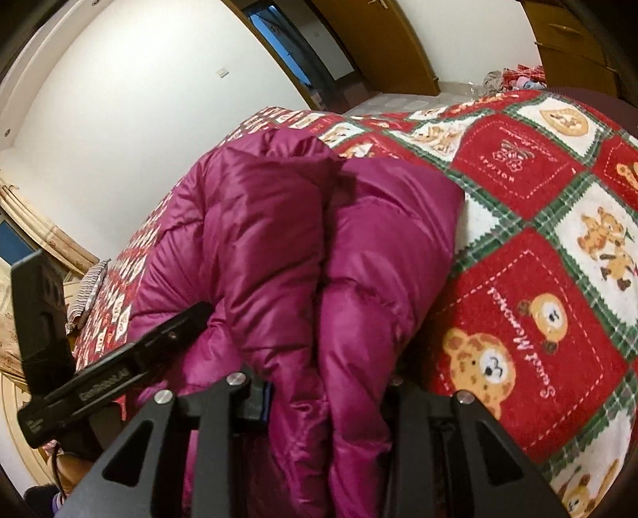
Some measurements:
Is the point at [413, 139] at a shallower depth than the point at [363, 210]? no
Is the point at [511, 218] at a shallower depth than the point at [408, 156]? yes
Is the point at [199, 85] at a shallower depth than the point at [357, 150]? no
